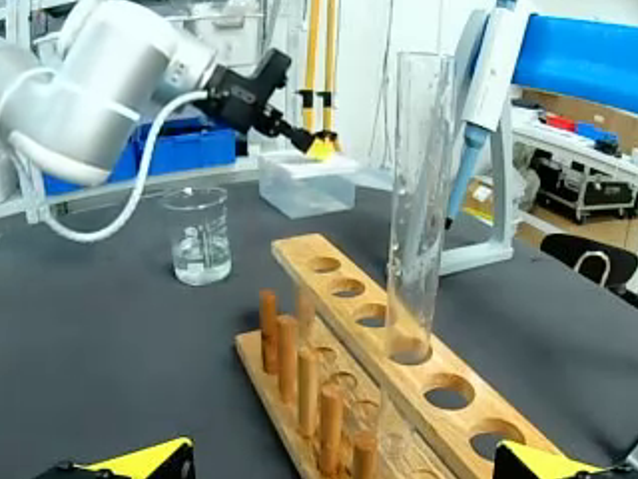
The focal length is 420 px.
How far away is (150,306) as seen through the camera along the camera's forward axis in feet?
1.210

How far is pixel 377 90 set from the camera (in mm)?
2556

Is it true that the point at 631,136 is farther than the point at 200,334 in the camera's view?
Yes

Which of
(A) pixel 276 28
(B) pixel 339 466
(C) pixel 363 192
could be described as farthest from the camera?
(A) pixel 276 28

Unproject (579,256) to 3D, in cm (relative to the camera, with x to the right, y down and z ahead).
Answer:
(71.9, 2.6, 100.9)

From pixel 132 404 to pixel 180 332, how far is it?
0.280 feet

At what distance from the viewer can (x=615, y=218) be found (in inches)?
120.08

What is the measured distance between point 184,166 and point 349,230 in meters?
1.348

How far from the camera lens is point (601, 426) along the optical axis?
222 millimetres

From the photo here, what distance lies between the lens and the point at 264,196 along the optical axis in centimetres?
62.2

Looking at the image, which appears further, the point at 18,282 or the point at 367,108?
the point at 367,108

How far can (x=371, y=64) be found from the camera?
247.3 cm

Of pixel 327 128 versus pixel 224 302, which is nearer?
pixel 224 302

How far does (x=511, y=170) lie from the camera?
412 mm

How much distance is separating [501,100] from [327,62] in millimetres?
1832

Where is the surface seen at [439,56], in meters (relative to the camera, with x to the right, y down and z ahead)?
(0.039, -0.063, 0.129)

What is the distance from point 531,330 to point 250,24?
1.647 m

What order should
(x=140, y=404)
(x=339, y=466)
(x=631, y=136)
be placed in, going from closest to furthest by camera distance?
(x=339, y=466) → (x=140, y=404) → (x=631, y=136)

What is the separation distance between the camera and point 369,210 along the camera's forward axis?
1.934 feet

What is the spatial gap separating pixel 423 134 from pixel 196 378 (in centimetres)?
23.2

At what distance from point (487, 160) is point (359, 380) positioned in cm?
314.3

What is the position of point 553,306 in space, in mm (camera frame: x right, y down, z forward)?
(230, 60, 364)

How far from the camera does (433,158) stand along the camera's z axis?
0.459 feet
